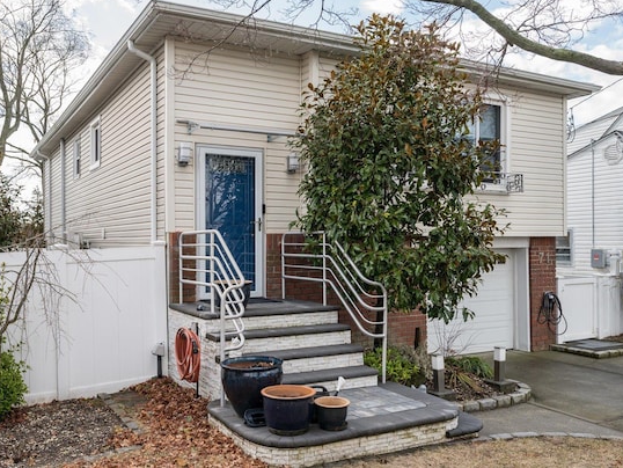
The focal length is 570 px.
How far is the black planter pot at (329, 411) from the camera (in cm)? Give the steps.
Opposite edges: (314, 403), (349, 403)
True size ≈ 29.1 cm
Size in the image = 349 - 314 = 35 px
Depth = focal length * true size / size in the image = 570 * 29.1 / 35 = 473.9 cm
